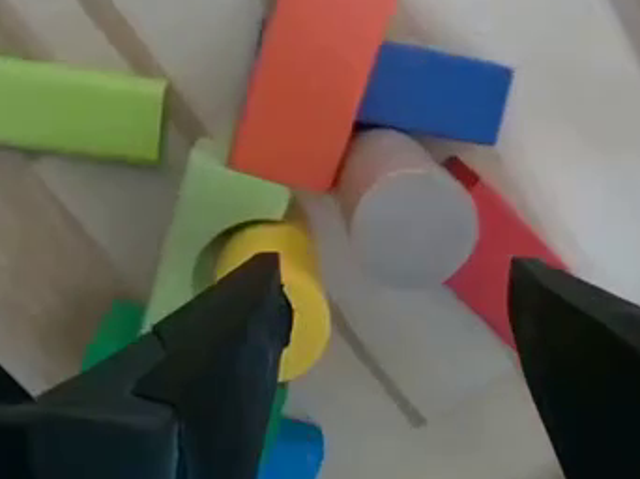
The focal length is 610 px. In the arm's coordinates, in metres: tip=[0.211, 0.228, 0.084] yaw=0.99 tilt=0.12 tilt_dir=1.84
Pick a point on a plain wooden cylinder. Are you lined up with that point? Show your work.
Plain wooden cylinder: at (405, 203)
Where the gripper would land: (380, 216)
Offset right in the image: about 0.006 m
Offset up in the image: about 0.004 m
Image right, in the arm's axes = (cos(yaw), sin(yaw)) = (cos(0.99), sin(0.99)) = (0.549, 0.836)
Image up, in the arm's axes = (-sin(yaw), cos(yaw)) = (-0.836, 0.549)
Move = offset right * image right + offset up * image up = 0.006 * (0.549, 0.836) + 0.004 * (-0.836, 0.549) = (0.000, 0.007) m
Goal = tip + move = (0.211, 0.228) + (0.000, 0.007) = (0.211, 0.235) m
Distance to move = sqrt(0.000^2 + 0.007^2) = 0.007 m
Lined up (within 0.02 m)? 0.007 < 0.02, so yes
